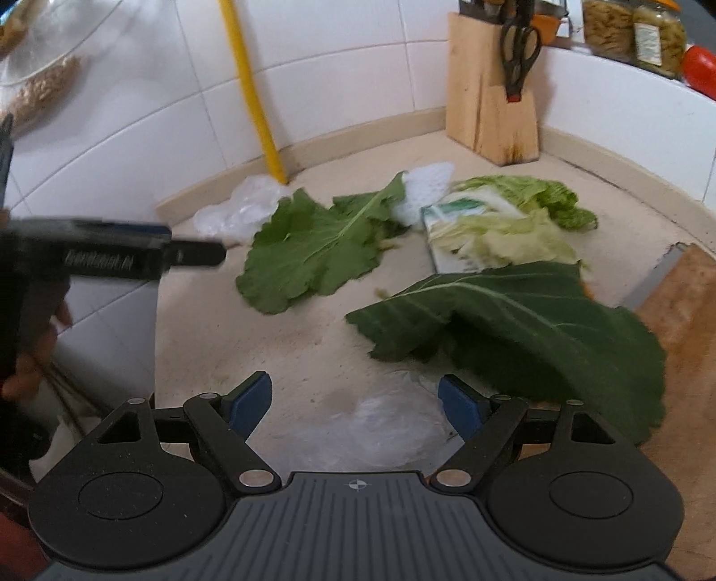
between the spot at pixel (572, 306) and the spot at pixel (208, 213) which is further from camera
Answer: the spot at pixel (208, 213)
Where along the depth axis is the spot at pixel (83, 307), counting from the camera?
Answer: 44.0 centimeters
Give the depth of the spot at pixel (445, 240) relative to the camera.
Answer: 21.3 centimeters
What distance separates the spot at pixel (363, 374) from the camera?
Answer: 20.7 centimeters
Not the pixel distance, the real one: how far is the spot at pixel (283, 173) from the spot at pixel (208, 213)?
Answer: 14.3 centimeters
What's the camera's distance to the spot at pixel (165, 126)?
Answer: 36.0 centimeters
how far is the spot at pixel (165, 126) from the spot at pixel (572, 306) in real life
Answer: 49.9 centimeters
